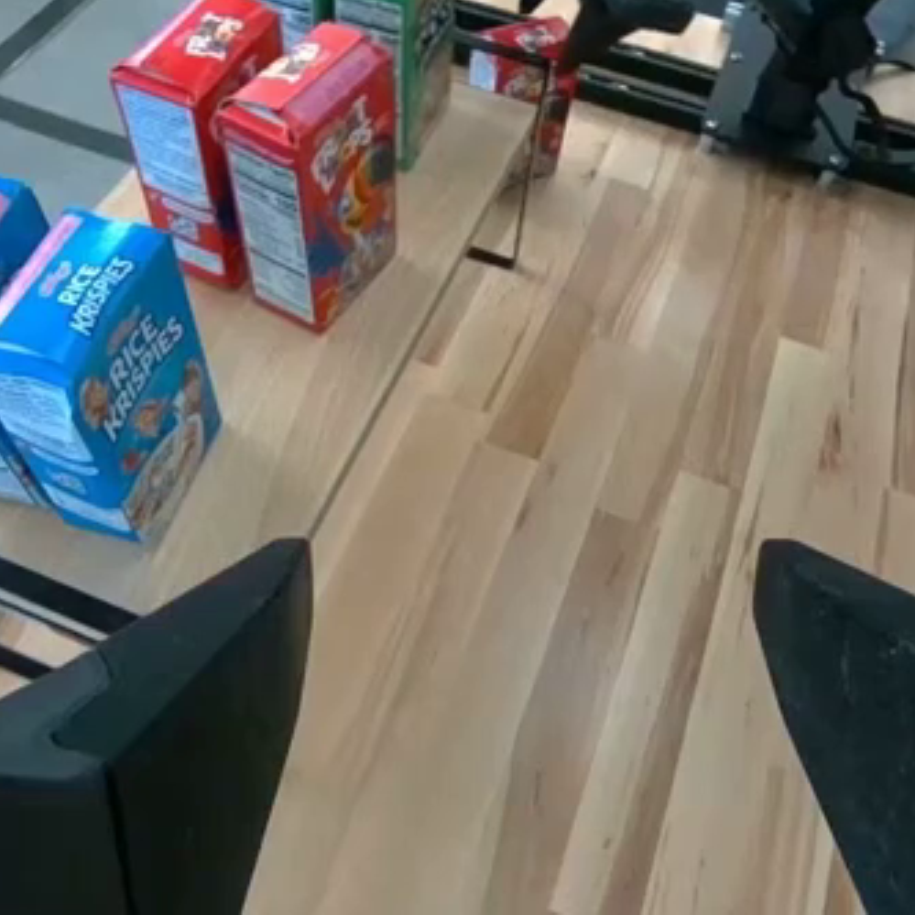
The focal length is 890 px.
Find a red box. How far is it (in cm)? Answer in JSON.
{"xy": [309, 122], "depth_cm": 35.4}
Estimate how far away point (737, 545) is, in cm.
56.7
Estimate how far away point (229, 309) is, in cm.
45.5
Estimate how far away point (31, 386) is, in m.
0.289
